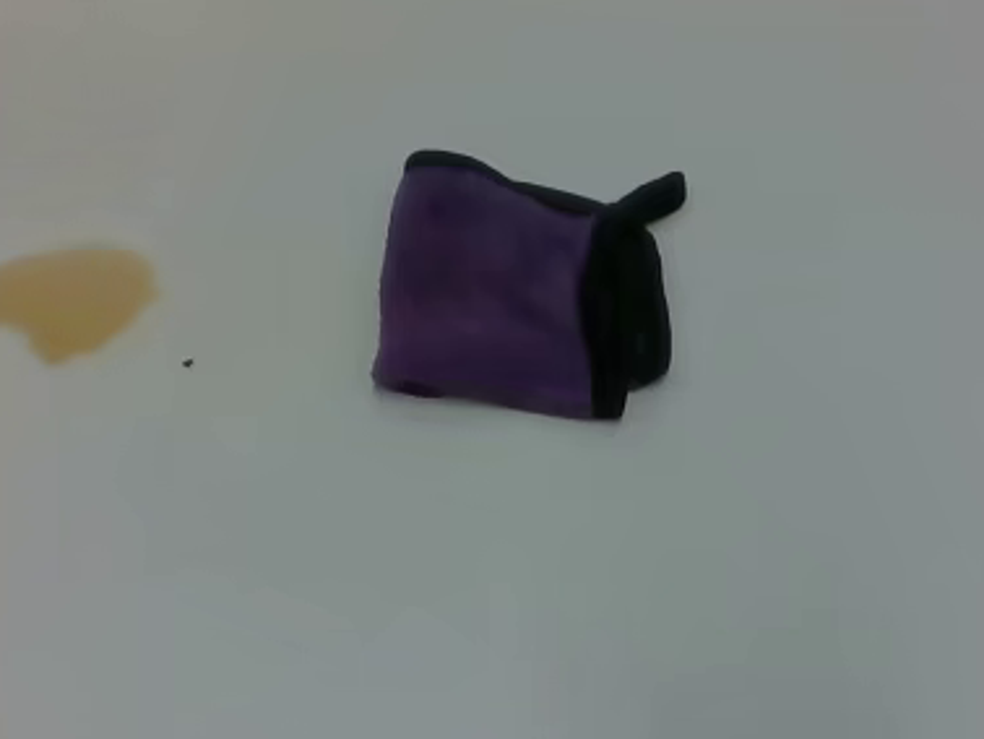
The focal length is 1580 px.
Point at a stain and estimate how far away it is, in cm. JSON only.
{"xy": [68, 297], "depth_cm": 61.5}
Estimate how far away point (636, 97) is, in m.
0.682
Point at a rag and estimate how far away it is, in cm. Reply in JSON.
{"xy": [501, 287], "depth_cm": 60.7}
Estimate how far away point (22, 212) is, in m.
0.639
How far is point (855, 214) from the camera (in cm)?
64.7
